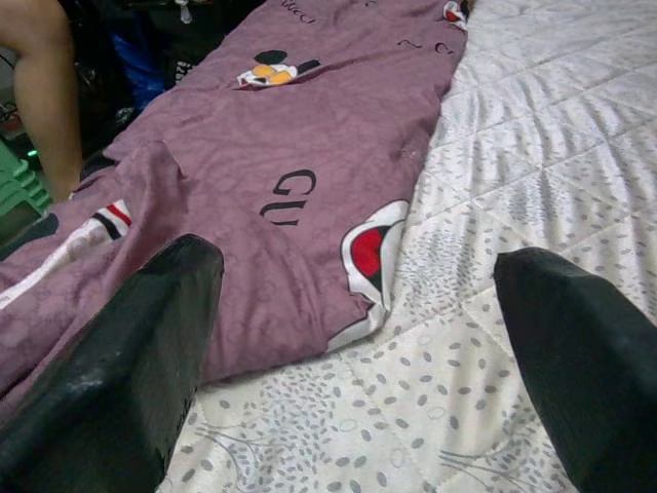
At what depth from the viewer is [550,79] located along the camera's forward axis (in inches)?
23.76

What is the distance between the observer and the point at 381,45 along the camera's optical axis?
68.6cm

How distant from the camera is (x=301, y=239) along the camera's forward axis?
0.365 metres

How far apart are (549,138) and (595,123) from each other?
0.069 metres

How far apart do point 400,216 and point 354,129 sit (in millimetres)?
153

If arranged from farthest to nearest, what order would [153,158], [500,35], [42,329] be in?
[500,35], [153,158], [42,329]

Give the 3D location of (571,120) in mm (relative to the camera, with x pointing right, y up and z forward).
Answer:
(303, 151, 520)

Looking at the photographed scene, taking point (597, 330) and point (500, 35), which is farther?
point (500, 35)

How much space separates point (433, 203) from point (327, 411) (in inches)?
9.30

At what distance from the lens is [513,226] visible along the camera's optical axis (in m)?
0.394

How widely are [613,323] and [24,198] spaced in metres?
1.268

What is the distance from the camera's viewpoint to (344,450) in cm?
26.1

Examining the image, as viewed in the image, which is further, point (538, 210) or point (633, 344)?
point (538, 210)

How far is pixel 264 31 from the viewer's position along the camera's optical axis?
78.6 cm

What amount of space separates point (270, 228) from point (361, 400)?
0.150 meters

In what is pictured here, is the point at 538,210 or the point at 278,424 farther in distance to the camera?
the point at 538,210

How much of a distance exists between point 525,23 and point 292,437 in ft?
2.688

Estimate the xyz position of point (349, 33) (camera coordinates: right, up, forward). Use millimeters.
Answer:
(38, 368, 738)

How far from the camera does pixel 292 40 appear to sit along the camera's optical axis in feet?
2.453

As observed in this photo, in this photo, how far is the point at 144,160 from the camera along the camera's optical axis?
330 millimetres

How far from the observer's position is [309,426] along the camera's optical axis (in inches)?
10.76

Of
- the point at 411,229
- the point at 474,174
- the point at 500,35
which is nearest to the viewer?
the point at 411,229

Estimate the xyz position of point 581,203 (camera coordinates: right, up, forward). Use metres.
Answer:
(0.248, 0.037, 0.409)
